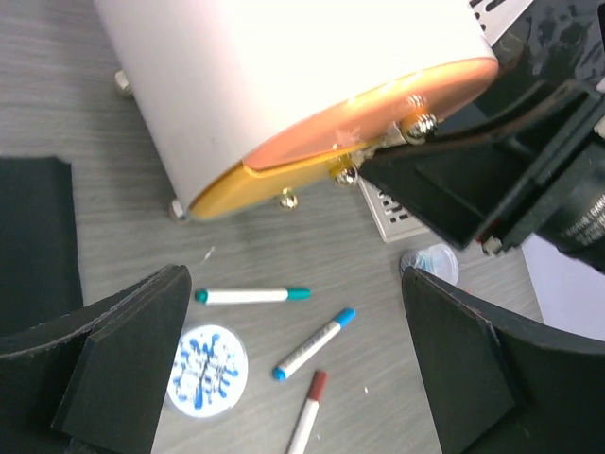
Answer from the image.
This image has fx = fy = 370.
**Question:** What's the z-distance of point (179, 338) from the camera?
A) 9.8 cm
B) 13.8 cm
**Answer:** B

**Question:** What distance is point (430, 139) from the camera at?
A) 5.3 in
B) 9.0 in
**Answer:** B

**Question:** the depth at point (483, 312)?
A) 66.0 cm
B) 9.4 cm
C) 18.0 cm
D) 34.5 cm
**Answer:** B

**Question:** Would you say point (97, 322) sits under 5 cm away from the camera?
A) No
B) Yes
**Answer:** A

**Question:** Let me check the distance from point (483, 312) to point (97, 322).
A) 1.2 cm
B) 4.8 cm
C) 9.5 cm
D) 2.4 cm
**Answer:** C

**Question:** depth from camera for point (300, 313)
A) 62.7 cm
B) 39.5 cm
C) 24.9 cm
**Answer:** B

